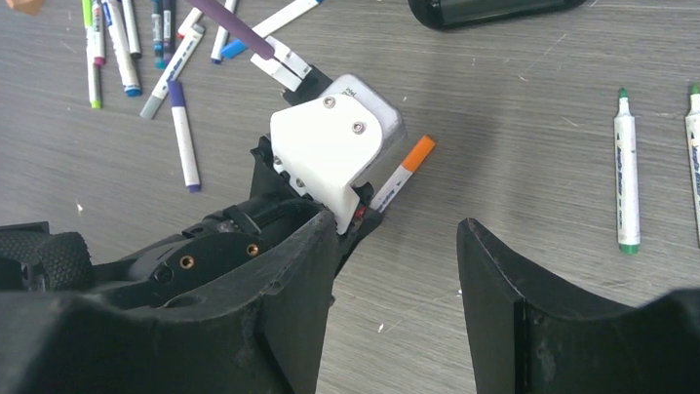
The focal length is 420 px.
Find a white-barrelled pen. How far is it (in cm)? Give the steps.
Pixel: (628, 216)
Edges: (622, 88), (629, 253)
Span in pixels = sqrt((629 - 622)**2 + (253 - 88)**2) = 165 px
Physical span ~ 11.3 cm
Depth = focal length * physical span / span in pixels = 420 * 11.3 / 165 = 28.8 cm
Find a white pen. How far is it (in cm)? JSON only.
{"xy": [191, 39], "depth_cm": 43.6}
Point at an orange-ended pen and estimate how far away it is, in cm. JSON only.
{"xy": [424, 146], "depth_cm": 33.6}
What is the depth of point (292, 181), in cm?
23.7
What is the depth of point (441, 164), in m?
0.34
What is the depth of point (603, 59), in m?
0.29
